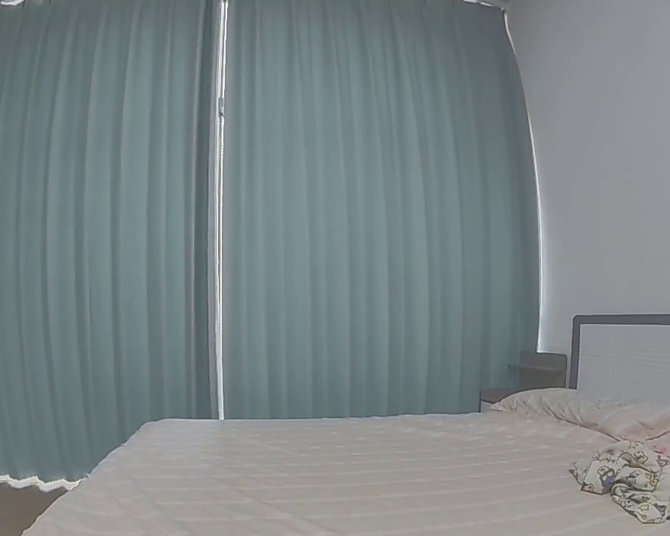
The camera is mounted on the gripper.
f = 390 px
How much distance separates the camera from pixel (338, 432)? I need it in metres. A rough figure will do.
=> 1.29 metres, roughly.
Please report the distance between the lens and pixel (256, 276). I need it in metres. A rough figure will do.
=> Depth: 1.88 metres.
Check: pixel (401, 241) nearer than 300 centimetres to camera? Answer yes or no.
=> yes
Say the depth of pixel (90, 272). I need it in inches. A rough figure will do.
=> Estimated at 67 inches.
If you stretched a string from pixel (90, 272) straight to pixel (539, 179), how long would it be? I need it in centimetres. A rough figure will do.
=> I get 250 centimetres.
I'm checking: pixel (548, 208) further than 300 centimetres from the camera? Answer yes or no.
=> no
